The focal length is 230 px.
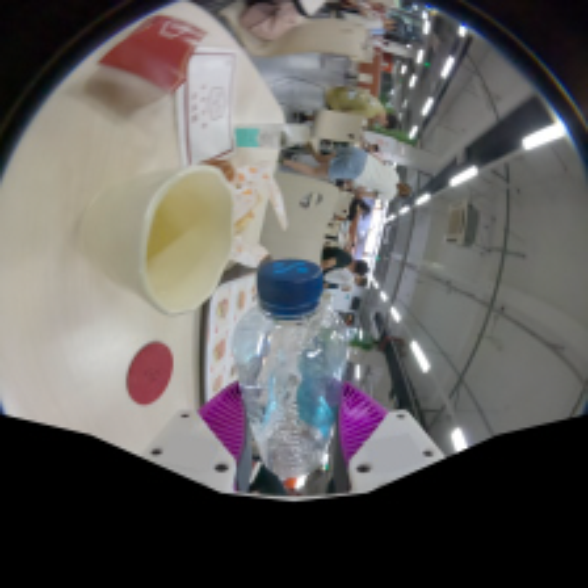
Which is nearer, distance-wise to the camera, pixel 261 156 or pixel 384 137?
pixel 261 156

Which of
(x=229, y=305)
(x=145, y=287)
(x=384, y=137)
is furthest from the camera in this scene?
(x=384, y=137)

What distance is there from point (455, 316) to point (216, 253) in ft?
15.537

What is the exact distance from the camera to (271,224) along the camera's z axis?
70.2 centimetres

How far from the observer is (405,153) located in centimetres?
523.9

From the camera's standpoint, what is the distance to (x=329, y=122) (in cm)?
162.1

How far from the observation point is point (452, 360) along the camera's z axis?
3.365 meters

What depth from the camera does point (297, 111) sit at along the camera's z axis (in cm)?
221.3

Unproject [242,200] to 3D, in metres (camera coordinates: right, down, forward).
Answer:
(-0.059, -0.104, 0.240)

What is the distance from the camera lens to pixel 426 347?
4.523m

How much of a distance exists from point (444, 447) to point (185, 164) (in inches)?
177.25

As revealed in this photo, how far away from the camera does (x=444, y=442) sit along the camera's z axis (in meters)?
2.609

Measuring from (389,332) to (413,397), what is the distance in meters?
3.217

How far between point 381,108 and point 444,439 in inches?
192.13

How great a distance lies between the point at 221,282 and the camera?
36.4cm

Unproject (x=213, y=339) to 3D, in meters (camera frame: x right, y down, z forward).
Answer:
(-0.145, 0.084, 0.384)

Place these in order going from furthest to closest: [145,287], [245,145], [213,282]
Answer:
[245,145]
[213,282]
[145,287]

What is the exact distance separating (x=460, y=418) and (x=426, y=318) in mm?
2767

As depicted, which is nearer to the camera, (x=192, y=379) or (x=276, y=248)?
(x=192, y=379)

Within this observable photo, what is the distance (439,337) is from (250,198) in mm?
5010

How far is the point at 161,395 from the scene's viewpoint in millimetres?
259

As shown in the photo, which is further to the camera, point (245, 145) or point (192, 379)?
point (192, 379)

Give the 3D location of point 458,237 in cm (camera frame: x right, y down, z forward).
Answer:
(312.8, -106.3, 349.0)
